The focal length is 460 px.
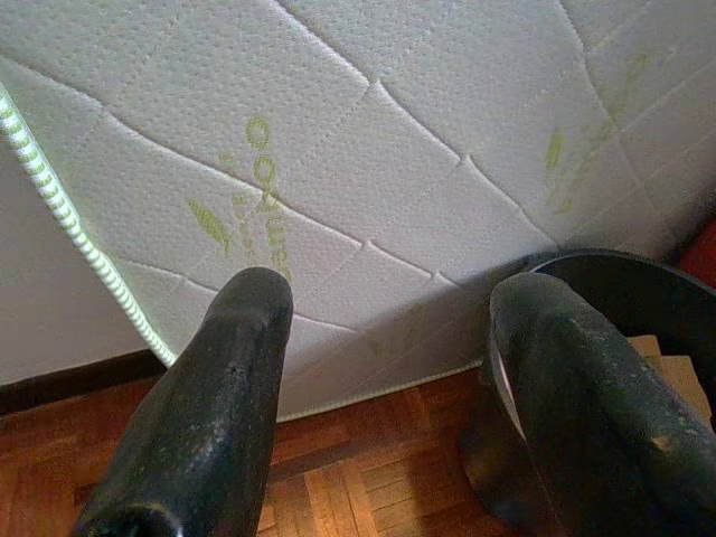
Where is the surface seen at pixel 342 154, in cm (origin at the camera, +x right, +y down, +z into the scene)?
(-1.3, -7.3, 28.9)

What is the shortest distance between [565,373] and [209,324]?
57mm

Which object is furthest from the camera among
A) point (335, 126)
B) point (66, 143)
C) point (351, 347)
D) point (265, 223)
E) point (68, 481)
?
point (68, 481)

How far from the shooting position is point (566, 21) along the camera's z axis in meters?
0.26

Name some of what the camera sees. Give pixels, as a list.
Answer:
- bin (627,284)

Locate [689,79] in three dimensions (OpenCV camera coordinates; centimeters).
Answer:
(24.1, -14.1, 33.7)

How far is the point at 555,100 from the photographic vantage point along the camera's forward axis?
1.013ft

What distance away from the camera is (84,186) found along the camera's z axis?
0.25 m

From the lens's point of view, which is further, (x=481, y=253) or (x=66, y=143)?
(x=481, y=253)

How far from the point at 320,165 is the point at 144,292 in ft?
0.55

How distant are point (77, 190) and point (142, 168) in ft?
0.12

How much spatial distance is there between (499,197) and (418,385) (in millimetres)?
419

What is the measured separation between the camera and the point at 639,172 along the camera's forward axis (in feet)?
1.37

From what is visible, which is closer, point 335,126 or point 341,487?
point 335,126

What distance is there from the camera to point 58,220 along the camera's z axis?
0.849 feet

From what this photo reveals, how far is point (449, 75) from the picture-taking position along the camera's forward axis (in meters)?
0.27

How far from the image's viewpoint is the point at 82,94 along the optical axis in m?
0.21

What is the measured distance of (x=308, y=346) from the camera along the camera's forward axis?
0.49 metres
